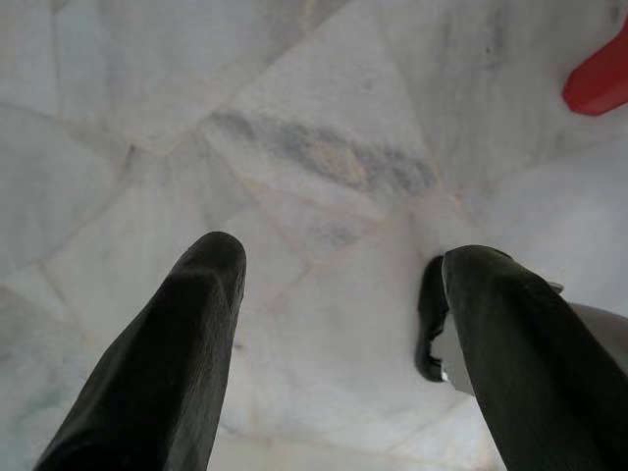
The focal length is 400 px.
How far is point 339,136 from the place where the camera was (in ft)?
2.144

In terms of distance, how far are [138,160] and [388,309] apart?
19.59 inches

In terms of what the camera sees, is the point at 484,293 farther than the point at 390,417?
No

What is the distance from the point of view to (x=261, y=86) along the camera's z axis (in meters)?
0.668

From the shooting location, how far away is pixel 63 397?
715 mm

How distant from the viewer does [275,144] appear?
66.5 centimetres

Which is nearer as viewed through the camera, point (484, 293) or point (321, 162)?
point (484, 293)

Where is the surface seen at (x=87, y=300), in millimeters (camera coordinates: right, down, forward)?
(-403, 120, 706)

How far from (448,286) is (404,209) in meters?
0.553

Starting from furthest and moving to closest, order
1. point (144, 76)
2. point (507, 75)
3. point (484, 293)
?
1. point (144, 76)
2. point (507, 75)
3. point (484, 293)

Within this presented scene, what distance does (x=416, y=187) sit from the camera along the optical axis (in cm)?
63.9

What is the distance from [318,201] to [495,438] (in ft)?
1.924

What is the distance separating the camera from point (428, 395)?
0.637 meters

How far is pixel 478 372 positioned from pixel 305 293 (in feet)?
1.902

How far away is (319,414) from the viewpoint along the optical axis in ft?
2.155

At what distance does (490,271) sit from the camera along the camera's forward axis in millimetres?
82

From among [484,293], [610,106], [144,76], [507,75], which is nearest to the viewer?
[484,293]

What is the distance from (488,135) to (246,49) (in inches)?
16.71

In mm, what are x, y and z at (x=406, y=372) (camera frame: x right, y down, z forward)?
(151, 225, 640)

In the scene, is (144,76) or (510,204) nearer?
(510,204)

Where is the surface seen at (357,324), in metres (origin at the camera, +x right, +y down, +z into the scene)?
(0.072, 0.148, 0.648)

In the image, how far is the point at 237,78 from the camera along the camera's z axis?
2.207 ft

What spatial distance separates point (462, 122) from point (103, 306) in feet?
2.261
